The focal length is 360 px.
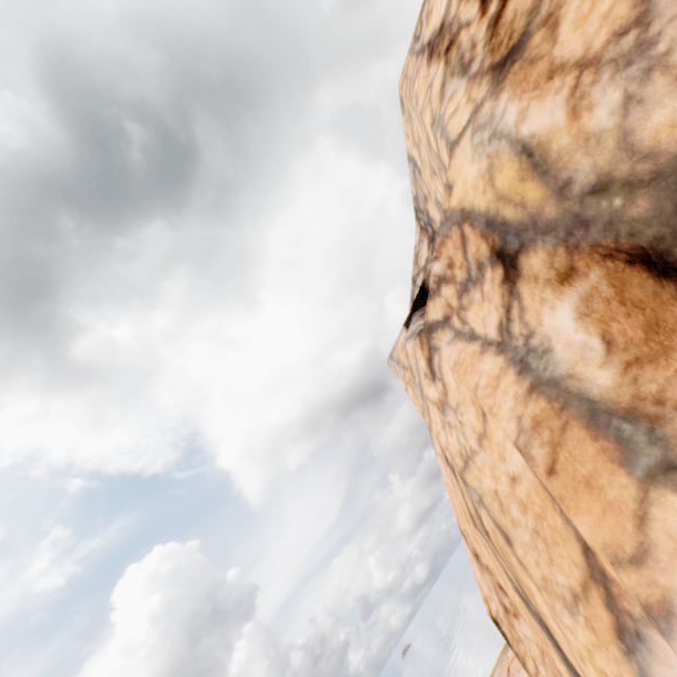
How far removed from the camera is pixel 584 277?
6.92 ft

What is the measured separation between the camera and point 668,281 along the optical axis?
1697 millimetres

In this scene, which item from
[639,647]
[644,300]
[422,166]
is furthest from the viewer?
[422,166]

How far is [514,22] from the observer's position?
2415mm

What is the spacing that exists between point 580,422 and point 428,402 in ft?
8.71

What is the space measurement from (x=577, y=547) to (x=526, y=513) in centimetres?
56

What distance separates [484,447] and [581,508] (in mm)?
1329

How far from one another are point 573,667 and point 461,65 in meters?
5.71

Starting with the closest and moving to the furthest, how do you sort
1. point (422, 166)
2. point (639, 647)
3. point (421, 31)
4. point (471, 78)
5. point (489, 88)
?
point (639, 647) → point (489, 88) → point (471, 78) → point (421, 31) → point (422, 166)

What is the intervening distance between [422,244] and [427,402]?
4058 millimetres

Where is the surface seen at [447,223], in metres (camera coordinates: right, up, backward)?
(1.03, 1.05, -3.27)

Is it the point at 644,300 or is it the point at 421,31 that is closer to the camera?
the point at 644,300

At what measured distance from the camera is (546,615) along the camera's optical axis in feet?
10.9

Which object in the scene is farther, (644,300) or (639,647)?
(639,647)

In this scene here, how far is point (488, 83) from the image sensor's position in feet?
8.54

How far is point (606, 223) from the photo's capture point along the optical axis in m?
1.91

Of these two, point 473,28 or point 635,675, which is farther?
point 473,28

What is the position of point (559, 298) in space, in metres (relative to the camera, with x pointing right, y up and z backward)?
(1.47, 0.26, -2.30)

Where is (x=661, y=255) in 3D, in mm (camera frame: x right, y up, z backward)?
(1585, 404, -1698)

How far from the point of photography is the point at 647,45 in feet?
5.03

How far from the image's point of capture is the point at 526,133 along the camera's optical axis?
2.22 meters

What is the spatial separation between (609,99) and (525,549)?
130 inches

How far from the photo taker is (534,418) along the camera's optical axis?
2463 millimetres
